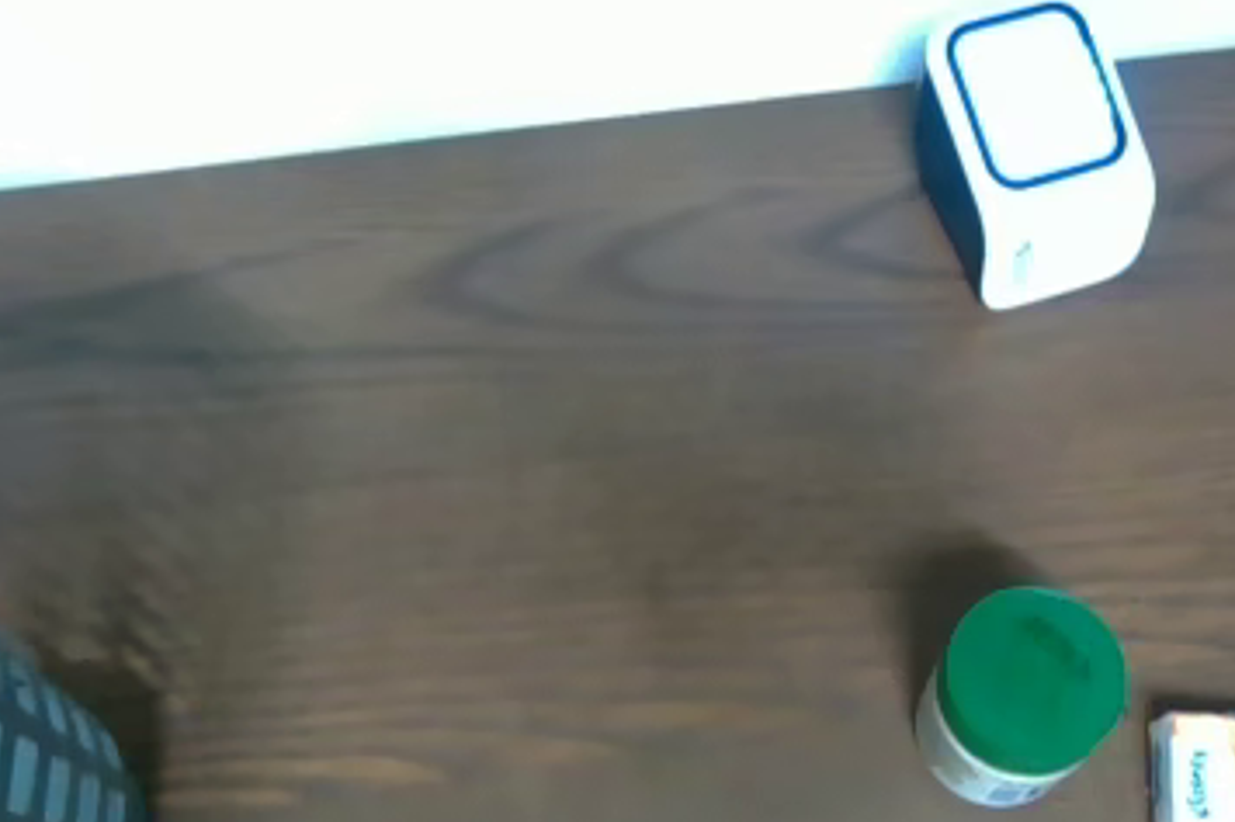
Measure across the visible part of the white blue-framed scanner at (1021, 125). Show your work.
Real span ≈ 13.6 cm
Edge pixels: (984, 14), (1075, 287)
Apparent span = √((1075 - 984)² + (287 - 14)²) = 288 px
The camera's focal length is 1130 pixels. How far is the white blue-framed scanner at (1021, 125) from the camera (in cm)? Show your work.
Depth = focal length · real span / apparent span = 1130 · 13.6 / 288 = 53.4 cm
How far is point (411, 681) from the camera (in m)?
0.492
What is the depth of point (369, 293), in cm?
57.4
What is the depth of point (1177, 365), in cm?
55.9
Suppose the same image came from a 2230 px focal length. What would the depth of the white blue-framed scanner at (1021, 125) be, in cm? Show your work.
Depth = focal length · real span / apparent span = 2230 · 13.6 / 288 = 105.3 cm
